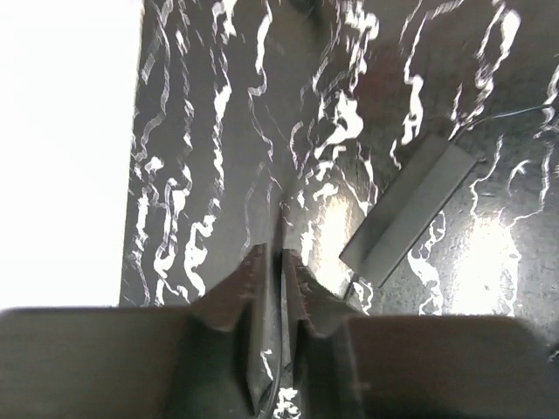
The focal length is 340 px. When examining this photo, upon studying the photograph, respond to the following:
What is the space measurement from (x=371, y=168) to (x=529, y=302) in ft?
0.509

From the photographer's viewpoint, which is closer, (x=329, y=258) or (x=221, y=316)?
(x=221, y=316)

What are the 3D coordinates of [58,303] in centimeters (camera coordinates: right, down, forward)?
(-25.9, 10.6, 39.3)

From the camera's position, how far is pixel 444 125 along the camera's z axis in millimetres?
264

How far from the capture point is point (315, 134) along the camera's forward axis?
0.987 ft

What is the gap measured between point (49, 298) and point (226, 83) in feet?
1.028

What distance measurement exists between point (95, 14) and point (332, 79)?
0.935 ft

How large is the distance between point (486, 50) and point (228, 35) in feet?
0.730

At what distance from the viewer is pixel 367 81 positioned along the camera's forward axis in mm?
283

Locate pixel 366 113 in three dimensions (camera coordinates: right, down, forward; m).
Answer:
(0.072, -0.084, 0.284)

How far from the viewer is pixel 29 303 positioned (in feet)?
1.194

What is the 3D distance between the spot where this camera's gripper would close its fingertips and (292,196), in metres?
0.167

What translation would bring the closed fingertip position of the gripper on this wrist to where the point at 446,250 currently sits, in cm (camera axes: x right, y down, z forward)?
(13.4, 1.1, 12.0)

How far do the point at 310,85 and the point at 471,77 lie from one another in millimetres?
127

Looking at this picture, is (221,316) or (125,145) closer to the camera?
(221,316)

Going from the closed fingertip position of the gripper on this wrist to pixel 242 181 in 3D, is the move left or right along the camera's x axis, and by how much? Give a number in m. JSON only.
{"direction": "left", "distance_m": 0.035}

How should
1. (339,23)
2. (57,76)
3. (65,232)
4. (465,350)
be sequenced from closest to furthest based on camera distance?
(465,350) → (339,23) → (57,76) → (65,232)

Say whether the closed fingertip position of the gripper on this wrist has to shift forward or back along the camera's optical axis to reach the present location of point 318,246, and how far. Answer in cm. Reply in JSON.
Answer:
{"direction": "forward", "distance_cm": 15.7}

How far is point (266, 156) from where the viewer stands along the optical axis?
318 millimetres

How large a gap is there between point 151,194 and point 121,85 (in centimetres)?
12.8

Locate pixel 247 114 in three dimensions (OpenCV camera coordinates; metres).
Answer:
(-0.031, -0.093, 0.323)

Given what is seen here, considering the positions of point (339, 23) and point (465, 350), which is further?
point (339, 23)

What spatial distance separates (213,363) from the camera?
0.049 meters

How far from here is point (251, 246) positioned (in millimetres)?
330

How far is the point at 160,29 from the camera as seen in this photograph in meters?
0.353

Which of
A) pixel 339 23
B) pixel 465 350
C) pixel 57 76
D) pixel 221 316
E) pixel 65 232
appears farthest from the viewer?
pixel 65 232

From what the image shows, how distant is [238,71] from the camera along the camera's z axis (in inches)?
12.76
